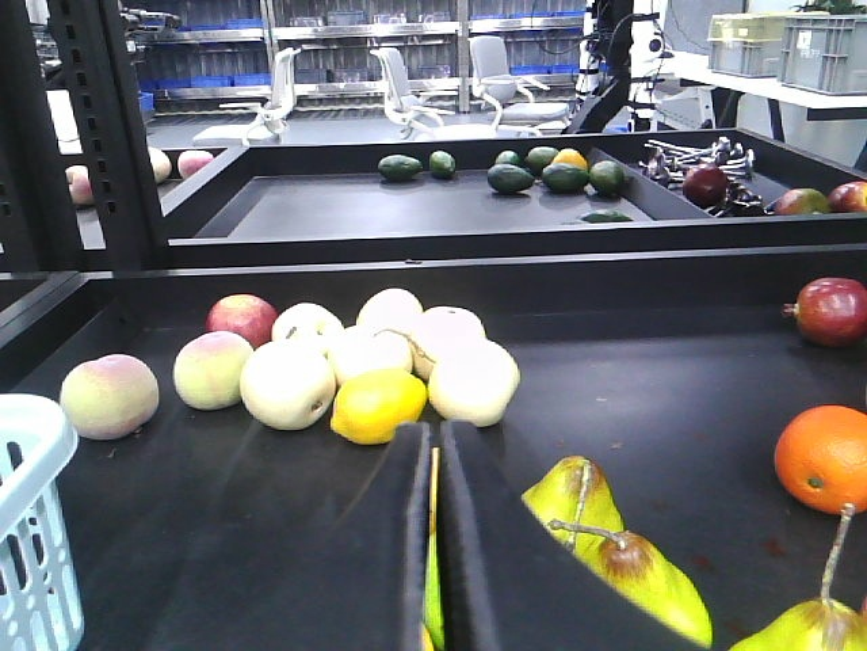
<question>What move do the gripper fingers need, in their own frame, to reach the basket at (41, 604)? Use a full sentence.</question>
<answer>Getting the fingertips onto the basket at (41, 604) requires moving 21 centimeters left, 21 centimeters down and 18 centimeters forward.</answer>
